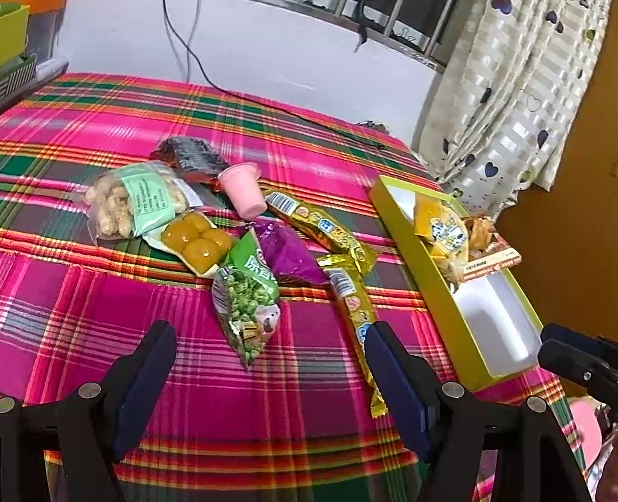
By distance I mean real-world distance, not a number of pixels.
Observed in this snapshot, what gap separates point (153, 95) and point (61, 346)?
0.450 m

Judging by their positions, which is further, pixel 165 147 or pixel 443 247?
pixel 443 247

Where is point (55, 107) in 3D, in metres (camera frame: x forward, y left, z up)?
(0.318, 0.363, 0.212)

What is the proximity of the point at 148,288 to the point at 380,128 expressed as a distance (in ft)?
2.464

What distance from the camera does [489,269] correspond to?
0.344 m

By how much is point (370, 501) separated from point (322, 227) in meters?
0.227

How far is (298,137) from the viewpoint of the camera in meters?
0.487

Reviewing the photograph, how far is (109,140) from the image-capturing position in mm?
304

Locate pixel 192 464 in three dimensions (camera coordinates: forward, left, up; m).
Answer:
(0.133, 0.058, -0.115)

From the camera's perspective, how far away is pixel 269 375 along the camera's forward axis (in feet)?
0.627

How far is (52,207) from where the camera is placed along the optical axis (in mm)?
206

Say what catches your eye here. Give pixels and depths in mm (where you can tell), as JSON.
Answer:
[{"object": "pink jelly cup", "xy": [244, 191], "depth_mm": 277}, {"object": "peanut bag", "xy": [136, 201], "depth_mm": 212}, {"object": "plaid cloth", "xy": [37, 289], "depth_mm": 156}, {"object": "wooden cupboard", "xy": [606, 155]}, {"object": "purple packet", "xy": [286, 253], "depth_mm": 227}, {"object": "black cable", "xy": [269, 106]}]

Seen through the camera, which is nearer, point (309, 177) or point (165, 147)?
point (165, 147)

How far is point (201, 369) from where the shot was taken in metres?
0.175

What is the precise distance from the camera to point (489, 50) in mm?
628

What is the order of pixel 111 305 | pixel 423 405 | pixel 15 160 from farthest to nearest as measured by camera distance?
pixel 15 160, pixel 111 305, pixel 423 405

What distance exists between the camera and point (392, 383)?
0.092m

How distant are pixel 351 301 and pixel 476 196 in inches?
35.85
